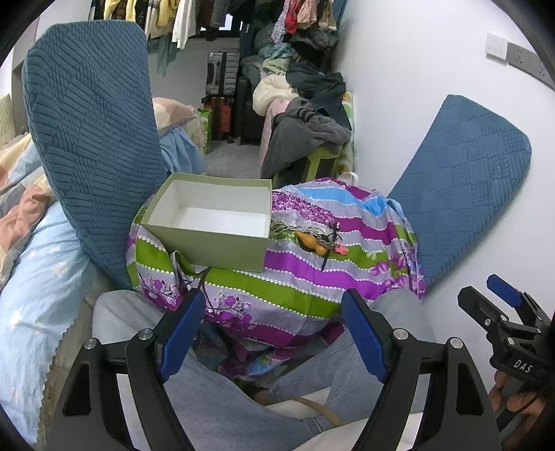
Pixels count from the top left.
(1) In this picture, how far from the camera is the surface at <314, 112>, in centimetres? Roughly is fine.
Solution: Estimated at 91 centimetres.
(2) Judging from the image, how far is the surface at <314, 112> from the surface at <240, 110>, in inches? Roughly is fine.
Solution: It comes to 35 inches.
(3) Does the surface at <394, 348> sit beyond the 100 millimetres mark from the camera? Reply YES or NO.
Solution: NO
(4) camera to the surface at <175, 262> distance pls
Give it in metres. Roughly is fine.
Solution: It's about 0.36 metres away.
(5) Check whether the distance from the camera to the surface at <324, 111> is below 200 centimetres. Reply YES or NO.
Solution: YES
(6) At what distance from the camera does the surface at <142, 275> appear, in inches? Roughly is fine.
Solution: 13 inches or so.
